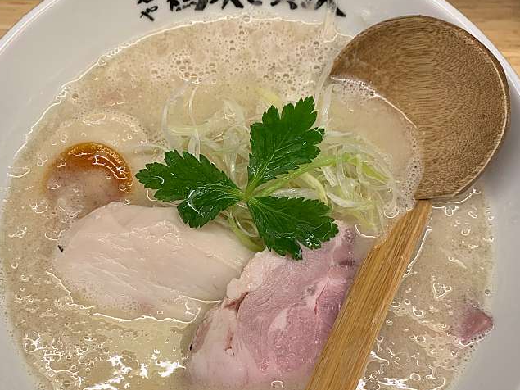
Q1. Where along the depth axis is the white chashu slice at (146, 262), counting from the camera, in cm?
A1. From the lens, the white chashu slice at (146, 262) is about 35.1 centimetres away.

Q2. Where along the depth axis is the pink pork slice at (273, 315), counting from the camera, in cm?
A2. From the lens, the pink pork slice at (273, 315) is about 33.9 centimetres away.

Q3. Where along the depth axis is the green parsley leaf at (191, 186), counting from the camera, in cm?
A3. From the lens, the green parsley leaf at (191, 186) is about 34.3 centimetres away.

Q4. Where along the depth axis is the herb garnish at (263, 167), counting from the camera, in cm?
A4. From the lens, the herb garnish at (263, 167) is about 34.1 centimetres away.

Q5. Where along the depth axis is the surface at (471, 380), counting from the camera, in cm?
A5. From the lens, the surface at (471, 380) is about 34.1 centimetres away.

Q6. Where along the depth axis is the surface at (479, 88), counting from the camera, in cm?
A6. From the lens, the surface at (479, 88) is about 34.9 centimetres away.

